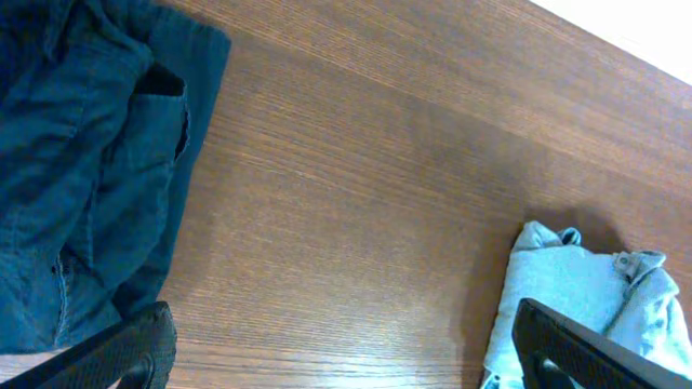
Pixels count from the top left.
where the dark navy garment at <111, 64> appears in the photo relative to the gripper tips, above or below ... above
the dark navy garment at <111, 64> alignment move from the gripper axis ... left by 4.8 inches, then up by 2.1 inches
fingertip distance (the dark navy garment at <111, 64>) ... 7.0 inches
